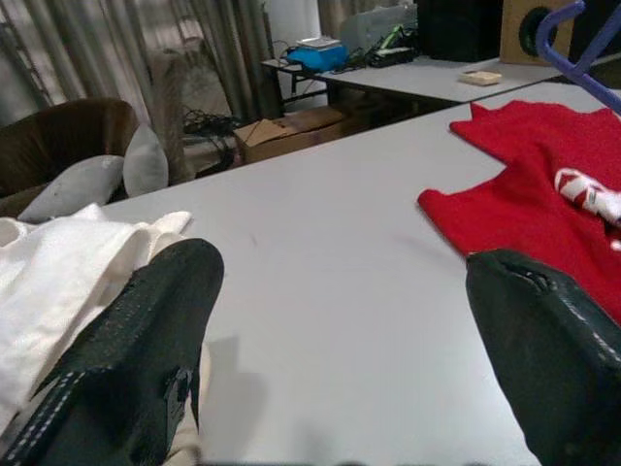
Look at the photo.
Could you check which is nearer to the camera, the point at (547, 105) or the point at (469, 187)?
the point at (469, 187)
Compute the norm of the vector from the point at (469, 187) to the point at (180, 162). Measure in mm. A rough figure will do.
1004 mm
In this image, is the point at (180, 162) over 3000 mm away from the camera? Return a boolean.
false
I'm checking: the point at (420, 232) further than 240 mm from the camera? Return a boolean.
true
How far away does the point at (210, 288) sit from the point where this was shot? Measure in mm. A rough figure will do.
94 mm
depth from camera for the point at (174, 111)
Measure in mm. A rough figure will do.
1206 mm
